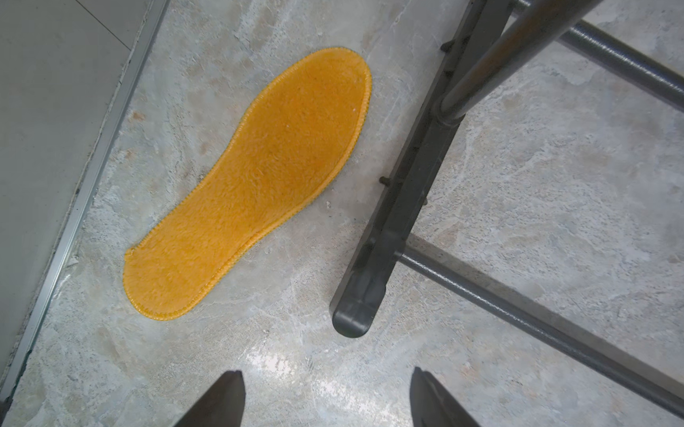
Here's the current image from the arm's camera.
| the spot at (562, 365) range from camera | 21 centimetres |
| the spot at (526, 368) range from camera | 20 centimetres |
| the spot at (213, 233) range from camera | 19 centimetres |
| the spot at (391, 246) range from camera | 18 centimetres |
| the spot at (225, 418) range from camera | 7 centimetres |
| the spot at (218, 112) range from camera | 20 centimetres |
